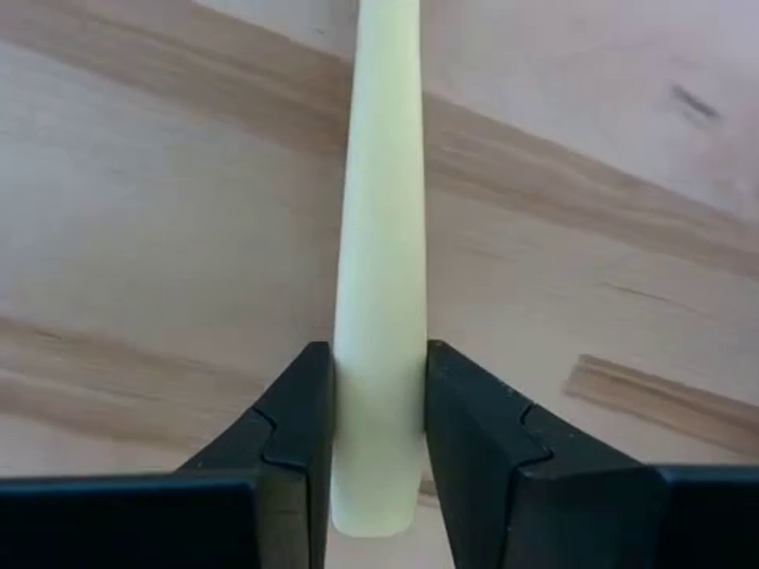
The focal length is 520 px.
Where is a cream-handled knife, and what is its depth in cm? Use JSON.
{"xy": [378, 271], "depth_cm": 9.3}
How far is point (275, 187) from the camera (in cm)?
10.9
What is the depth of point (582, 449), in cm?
6.4
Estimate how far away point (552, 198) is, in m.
0.12
